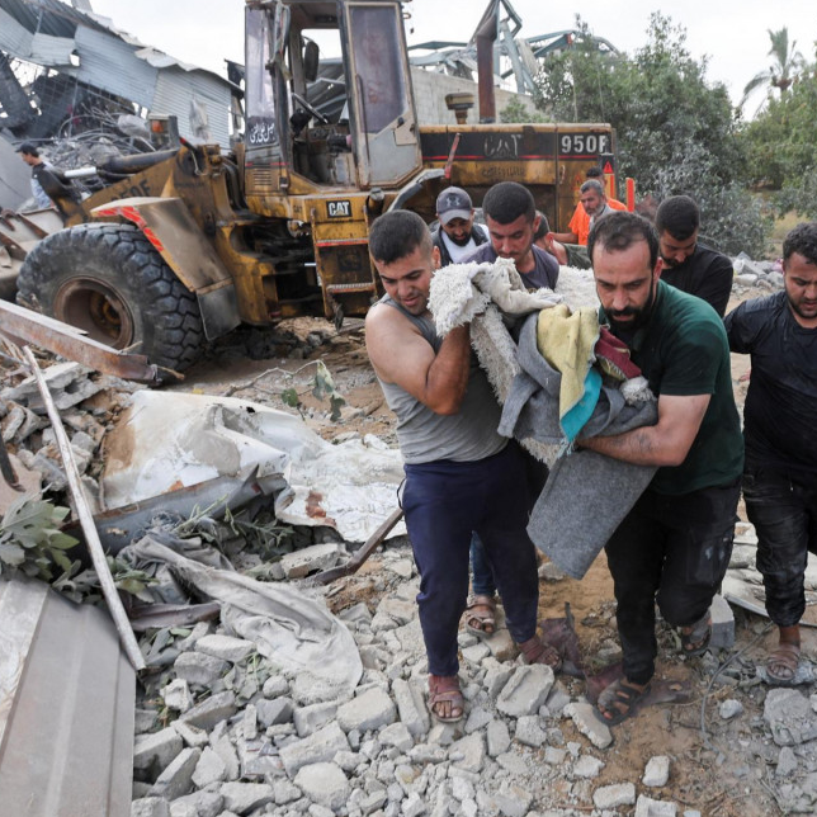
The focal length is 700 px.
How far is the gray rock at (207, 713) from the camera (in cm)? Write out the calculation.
Opposite edges: (187, 724), (234, 695)
True size ≈ 19.8 cm
Size in pixels = sqrt((234 - 187)^2 + (724 - 695)^2) = 55 px
Distance = focal length * true size / size in pixels = 700 * 19.8 / 55 = 252.0 cm
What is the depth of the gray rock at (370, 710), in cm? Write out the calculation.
Opposite edges: (339, 724), (392, 700)
True size ≈ 20.8 cm
Size in pixels = sqrt((392 - 339)^2 + (724 - 700)^2) = 58 px
Distance = focal length * true size / size in pixels = 700 * 20.8 / 58 = 251.0 cm
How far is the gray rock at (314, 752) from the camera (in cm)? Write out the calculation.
Opposite edges: (283, 766), (345, 734)
True size ≈ 23.6 cm
Size in pixels = sqrt((345 - 283)^2 + (766 - 734)^2) = 70 px
Distance = focal length * true size / size in pixels = 700 * 23.6 / 70 = 236.0 cm
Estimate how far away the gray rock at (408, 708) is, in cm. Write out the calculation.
Opposite edges: (403, 679), (419, 738)
True size ≈ 22.3 cm
Size in pixels = sqrt((419 - 403)^2 + (738 - 679)^2) = 61 px
Distance = focal length * true size / size in pixels = 700 * 22.3 / 61 = 255.9 cm
